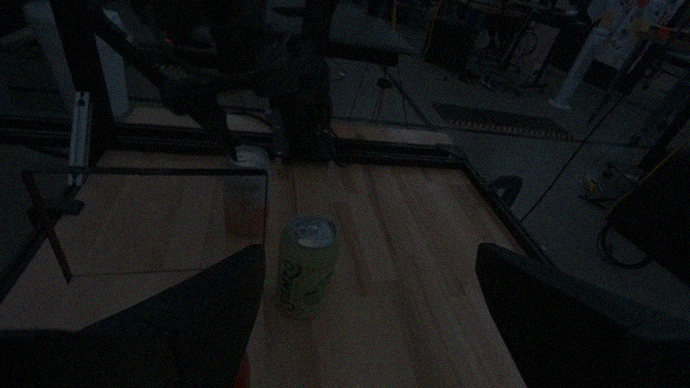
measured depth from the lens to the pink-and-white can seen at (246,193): 0.46 m
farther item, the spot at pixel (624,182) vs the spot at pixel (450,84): the spot at pixel (450,84)
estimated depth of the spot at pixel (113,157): 0.61 m
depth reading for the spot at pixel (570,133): 3.62 m
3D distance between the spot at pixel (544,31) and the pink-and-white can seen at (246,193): 5.00 m
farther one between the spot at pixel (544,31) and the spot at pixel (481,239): the spot at pixel (544,31)
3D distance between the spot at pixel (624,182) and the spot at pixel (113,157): 3.43 m
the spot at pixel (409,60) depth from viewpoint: 4.77 m
